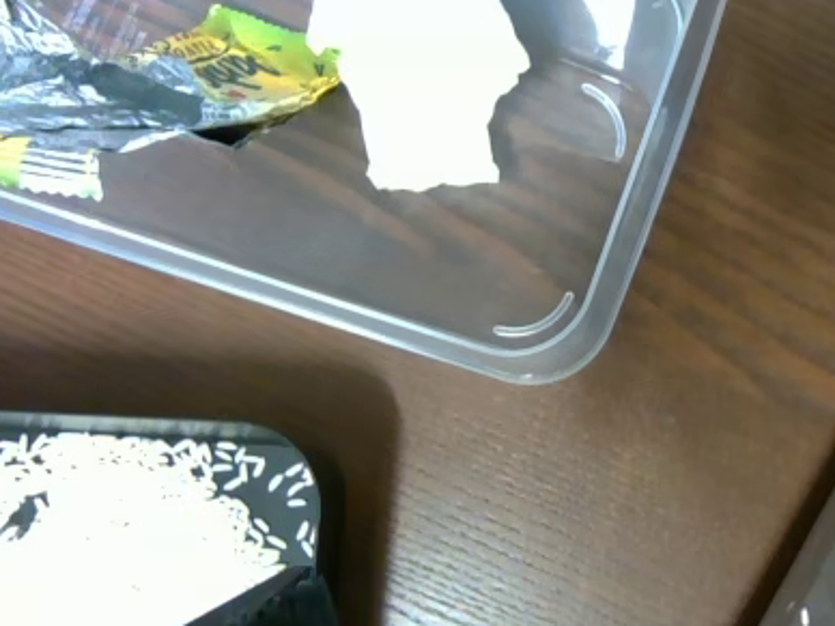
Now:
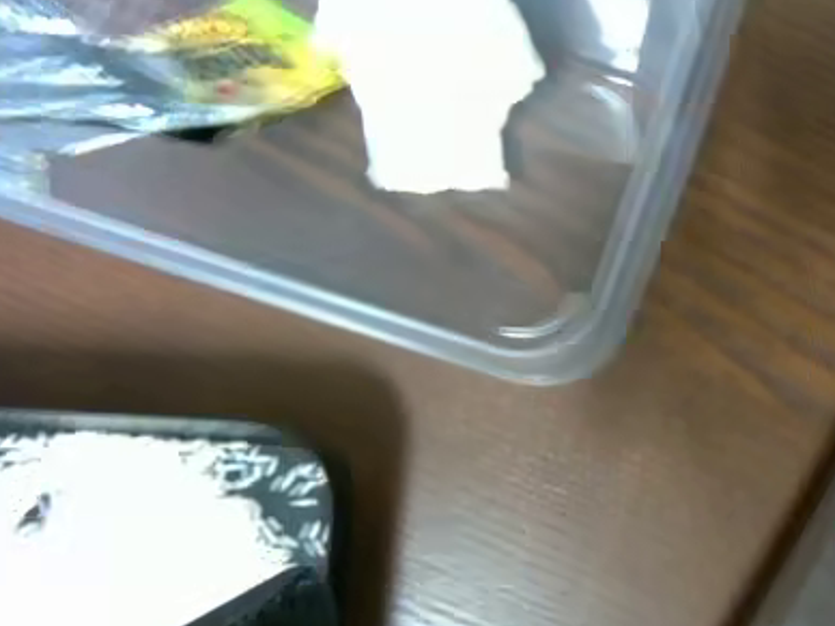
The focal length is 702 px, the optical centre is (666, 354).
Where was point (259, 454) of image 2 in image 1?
[246, 455]
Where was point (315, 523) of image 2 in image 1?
[302, 524]
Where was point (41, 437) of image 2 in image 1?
[23, 440]
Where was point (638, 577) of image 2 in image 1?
[631, 576]
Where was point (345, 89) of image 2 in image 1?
[339, 87]
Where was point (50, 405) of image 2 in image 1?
[31, 407]
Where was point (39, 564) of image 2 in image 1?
[26, 567]
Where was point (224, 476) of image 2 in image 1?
[211, 477]
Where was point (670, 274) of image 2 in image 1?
[662, 271]
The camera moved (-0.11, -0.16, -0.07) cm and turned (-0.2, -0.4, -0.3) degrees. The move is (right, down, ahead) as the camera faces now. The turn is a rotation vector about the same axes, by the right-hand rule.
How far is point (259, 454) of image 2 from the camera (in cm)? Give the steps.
Same point in image 1: (246, 455)
Lens distortion: small
With the camera's turn undone = (246, 455) rotated by (0.2, 0.4, 0.3) degrees = (252, 450)
Disparity in x = 252 - 259 = -7 px, too small to triangulate
Depth by eye ≈ 23.8 cm
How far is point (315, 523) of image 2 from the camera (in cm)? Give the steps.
Same point in image 1: (302, 524)
Lens distortion: small
With the camera's turn undone = (302, 524) rotated by (0.2, 0.4, 0.3) degrees = (308, 519)
Disparity in x = 308 - 315 = -7 px, too small to triangulate
Depth by eye ≈ 23.8 cm
